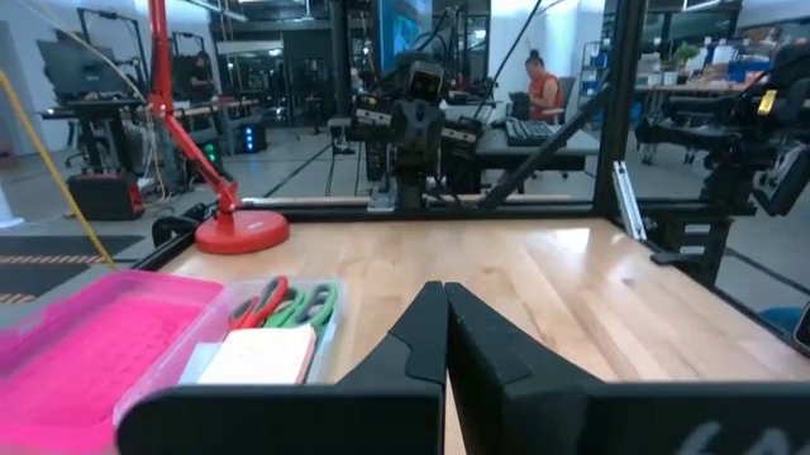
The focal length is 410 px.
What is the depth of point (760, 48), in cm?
439.4
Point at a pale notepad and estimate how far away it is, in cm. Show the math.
Position in the image: (262, 355)
Opposite edges: (217, 354), (311, 354)
Size in pixels = 311 − 217 = 94 px
Actual size ≈ 7.7 cm
Distance from the camera = focal length × actual size ÷ size in pixels = 410 × 7.7 ÷ 94 = 33.6 cm
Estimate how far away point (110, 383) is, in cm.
34.5
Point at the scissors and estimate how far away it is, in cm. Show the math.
Position in the image: (255, 310)
Opposite edges: (231, 329), (287, 286)
Size in pixels = √((287 − 231)² + (329 − 286)²) = 71 px
Actual size ≈ 6.7 cm
Distance from the camera = focal length × actual size ÷ size in pixels = 410 × 6.7 ÷ 71 = 38.7 cm
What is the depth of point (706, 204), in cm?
76.1
